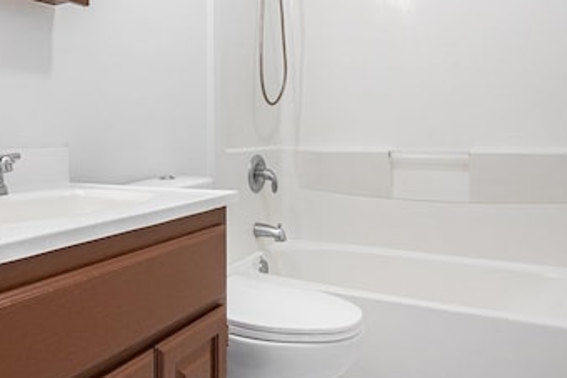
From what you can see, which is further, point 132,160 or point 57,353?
point 132,160

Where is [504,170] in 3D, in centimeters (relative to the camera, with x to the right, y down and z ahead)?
(91, -9, 214)

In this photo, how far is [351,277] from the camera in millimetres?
2360

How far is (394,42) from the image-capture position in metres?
2.28

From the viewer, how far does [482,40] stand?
2.15m

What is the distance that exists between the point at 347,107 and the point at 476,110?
22.4 inches

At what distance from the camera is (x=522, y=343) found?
167cm

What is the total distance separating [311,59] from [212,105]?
80 cm

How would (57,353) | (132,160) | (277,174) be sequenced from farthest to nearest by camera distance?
1. (277,174)
2. (132,160)
3. (57,353)

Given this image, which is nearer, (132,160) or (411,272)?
(132,160)

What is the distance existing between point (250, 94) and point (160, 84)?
0.64m

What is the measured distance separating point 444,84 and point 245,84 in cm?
89

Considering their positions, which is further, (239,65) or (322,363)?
(239,65)

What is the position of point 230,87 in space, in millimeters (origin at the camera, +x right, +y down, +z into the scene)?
(-233, -446, 2028)

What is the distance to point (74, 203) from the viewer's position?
1.09m

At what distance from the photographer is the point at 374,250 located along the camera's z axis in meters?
2.35

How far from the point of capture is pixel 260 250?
2277 millimetres

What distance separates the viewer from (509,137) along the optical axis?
2149 mm

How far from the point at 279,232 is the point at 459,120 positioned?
978mm

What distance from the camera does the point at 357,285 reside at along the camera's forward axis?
2.35 metres

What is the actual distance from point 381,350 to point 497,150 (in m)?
0.98

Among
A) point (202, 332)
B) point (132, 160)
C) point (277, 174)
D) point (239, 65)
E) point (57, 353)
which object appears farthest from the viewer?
point (277, 174)

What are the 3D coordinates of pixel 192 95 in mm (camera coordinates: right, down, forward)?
(-359, -368, 1812)
